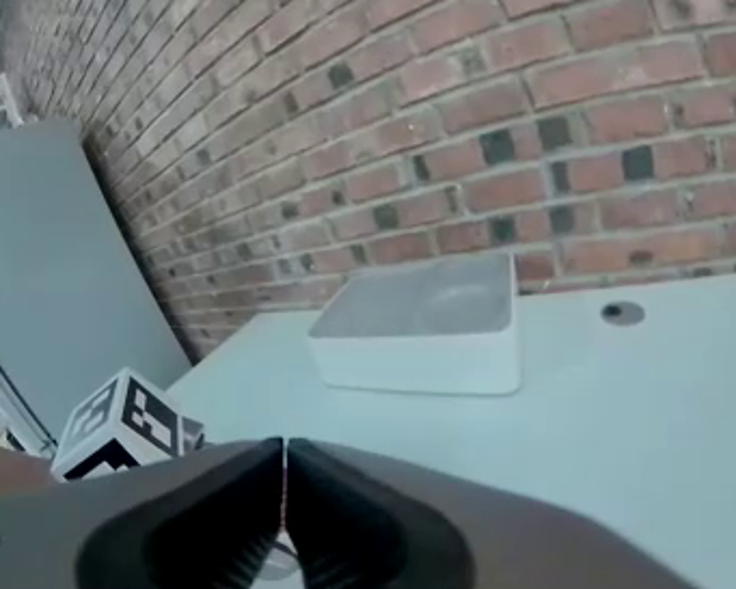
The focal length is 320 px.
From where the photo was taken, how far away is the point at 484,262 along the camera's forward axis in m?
0.464

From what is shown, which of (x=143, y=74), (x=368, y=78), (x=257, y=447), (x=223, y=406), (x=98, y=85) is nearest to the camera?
(x=257, y=447)

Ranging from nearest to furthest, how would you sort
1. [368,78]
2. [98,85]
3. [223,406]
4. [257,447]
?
[257,447] → [368,78] → [223,406] → [98,85]

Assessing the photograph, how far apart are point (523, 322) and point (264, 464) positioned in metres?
0.444

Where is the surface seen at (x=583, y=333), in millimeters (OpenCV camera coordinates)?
(275, 50, 394)

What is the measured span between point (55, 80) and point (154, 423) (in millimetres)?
1320

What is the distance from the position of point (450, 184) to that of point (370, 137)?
5.52 inches

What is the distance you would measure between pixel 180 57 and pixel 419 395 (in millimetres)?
754

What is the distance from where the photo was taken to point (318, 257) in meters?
0.631

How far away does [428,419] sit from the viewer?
35.9 centimetres

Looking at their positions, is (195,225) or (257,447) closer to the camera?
(257,447)

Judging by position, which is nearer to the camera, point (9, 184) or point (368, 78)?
point (368, 78)

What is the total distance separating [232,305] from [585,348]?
77.4 centimetres

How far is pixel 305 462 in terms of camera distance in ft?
0.314

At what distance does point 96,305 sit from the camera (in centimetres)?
70.8

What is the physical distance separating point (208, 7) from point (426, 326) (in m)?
0.658

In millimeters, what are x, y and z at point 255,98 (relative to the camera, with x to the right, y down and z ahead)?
(-188, -354, 497)

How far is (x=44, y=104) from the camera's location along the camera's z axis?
73.9 cm

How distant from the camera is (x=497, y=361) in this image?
334mm

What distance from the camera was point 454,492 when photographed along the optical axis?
78 millimetres

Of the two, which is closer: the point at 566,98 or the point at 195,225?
the point at 566,98

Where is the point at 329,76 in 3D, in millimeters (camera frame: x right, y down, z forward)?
(-47, -336, 439)

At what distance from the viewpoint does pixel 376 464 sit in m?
0.093
